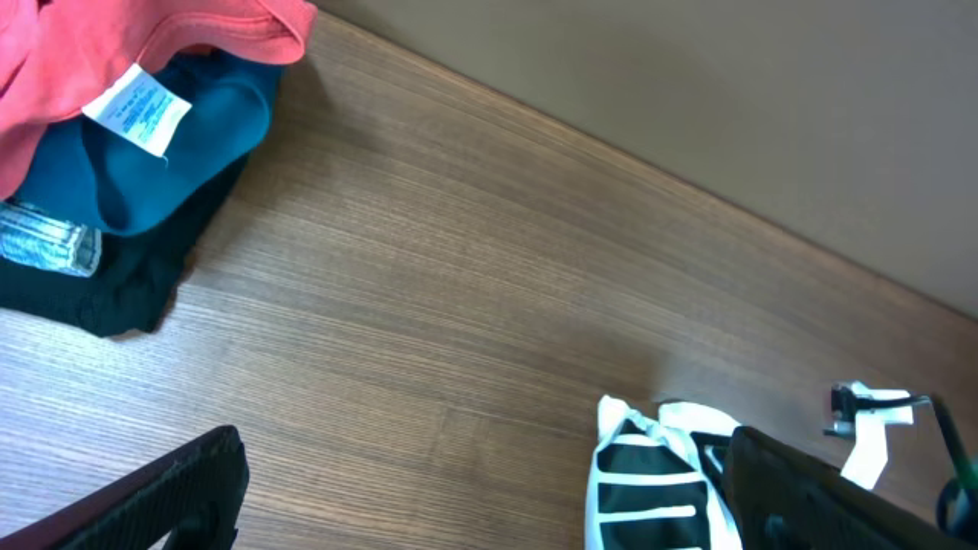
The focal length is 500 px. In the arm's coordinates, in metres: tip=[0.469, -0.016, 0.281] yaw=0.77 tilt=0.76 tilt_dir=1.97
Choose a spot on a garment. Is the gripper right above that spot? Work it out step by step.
Garment: pixel (100, 184)
Going straight down, the gripper lands at: (358, 411)
Offset right in the image ≈ -0.149 m
Offset up in the image ≈ 0.117 m
Image right, in the arm's axes = (cos(yaw), sin(yaw)) = (cos(0.77), sin(0.77)) = (0.718, 0.696)
Image up, in the arm's axes = (-sin(yaw), cos(yaw)) = (-0.696, 0.718)
Move = offset right × image right + offset up × image up = -0.149 × (0.718, 0.696) + 0.117 × (-0.696, 0.718) = (-0.188, -0.020) m
New position = tip + move = (0.469, -0.016) + (-0.188, -0.020) = (0.281, -0.036) m
Length of the move = √((-0.188)² + (-0.020)²) = 0.189 m
Lined up (within 0.02 m)? 0.189 ≥ 0.02, so no
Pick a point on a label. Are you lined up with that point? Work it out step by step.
Label: pixel (138, 109)
Going straight down, the gripper lands at: (358, 411)
Offset right in the image ≈ -0.130 m
Offset up in the image ≈ 0.149 m
Image right, in the arm's axes = (cos(yaw), sin(yaw)) = (cos(0.77), sin(0.77)) = (0.718, 0.696)
Image up, in the arm's axes = (-sin(yaw), cos(yaw)) = (-0.696, 0.718)
Move = offset right × image right + offset up × image up = -0.130 × (0.718, 0.696) + 0.149 × (-0.696, 0.718) = (-0.197, 0.017) m
New position = tip + move = (0.469, -0.016) + (-0.197, 0.017) = (0.272, 0.001) m
Length of the move = √((-0.197)² + 0.017²) = 0.198 m
Lined up (within 0.02 m)? 0.198 ≥ 0.02, so no
